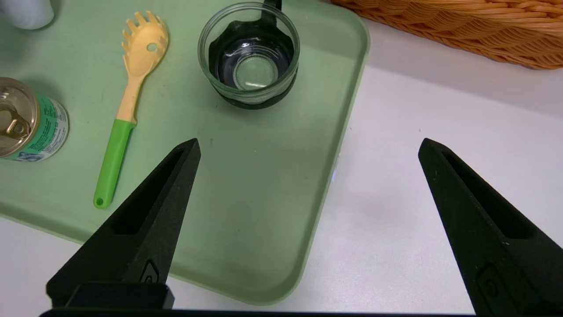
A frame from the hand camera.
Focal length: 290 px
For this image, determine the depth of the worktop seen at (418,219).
0.243 metres
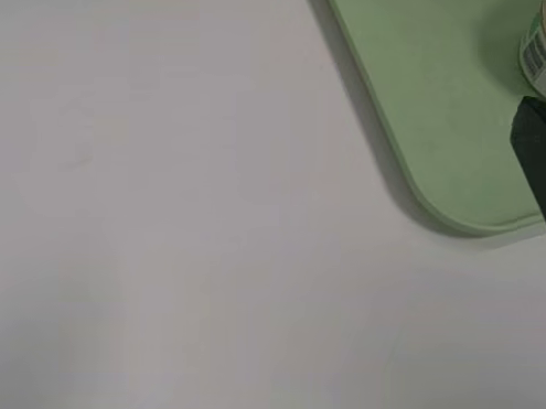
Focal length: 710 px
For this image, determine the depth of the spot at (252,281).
0.325 metres
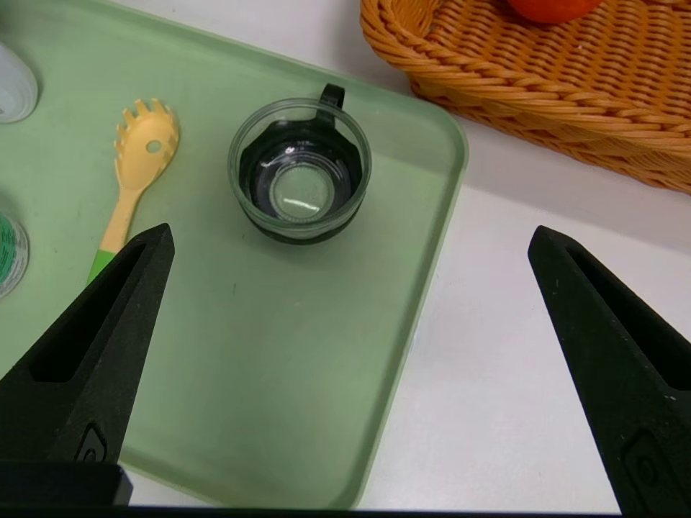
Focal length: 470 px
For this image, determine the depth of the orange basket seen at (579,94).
0.225 metres
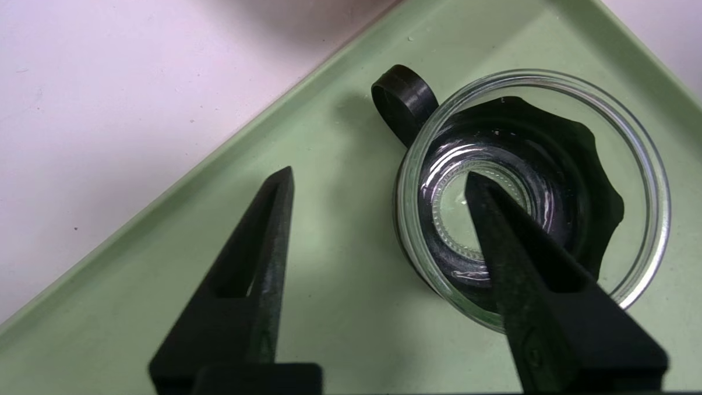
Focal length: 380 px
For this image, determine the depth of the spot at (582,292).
0.083 metres
